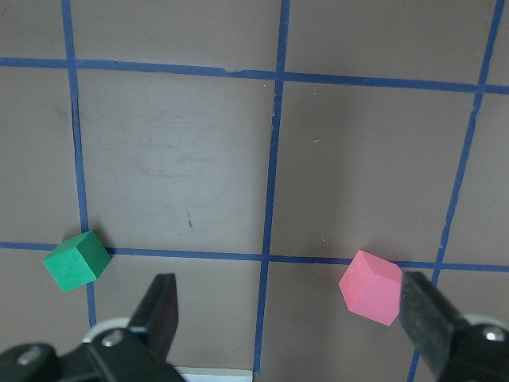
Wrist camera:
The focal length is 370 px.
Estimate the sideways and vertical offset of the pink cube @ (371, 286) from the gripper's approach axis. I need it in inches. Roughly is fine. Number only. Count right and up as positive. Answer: (5, -5)
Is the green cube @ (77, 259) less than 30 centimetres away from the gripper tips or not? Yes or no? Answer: No.
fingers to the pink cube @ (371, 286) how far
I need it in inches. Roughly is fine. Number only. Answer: 13
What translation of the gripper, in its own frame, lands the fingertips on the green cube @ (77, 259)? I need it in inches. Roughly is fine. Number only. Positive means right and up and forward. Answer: (-9, -4, 11)
